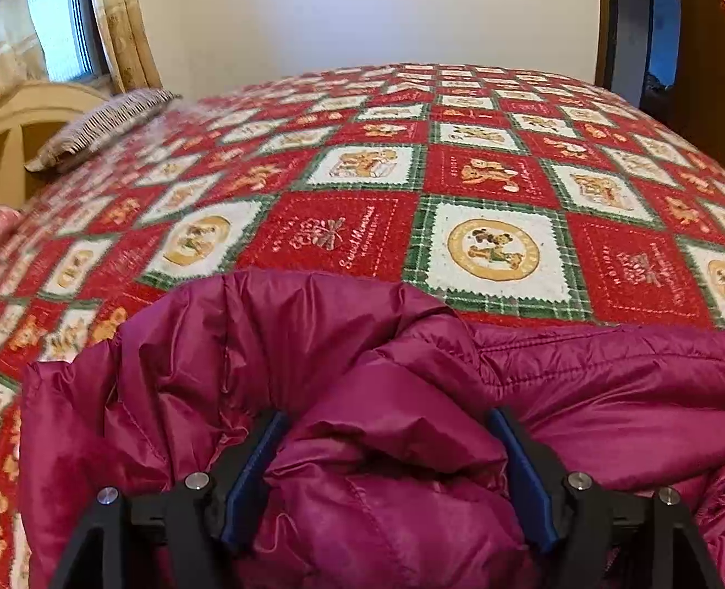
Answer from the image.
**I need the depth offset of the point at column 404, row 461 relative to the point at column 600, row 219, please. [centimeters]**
-10.9 cm

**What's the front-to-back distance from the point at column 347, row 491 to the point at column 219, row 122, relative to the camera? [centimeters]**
45.0 cm

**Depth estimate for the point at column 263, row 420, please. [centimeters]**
9.8 cm

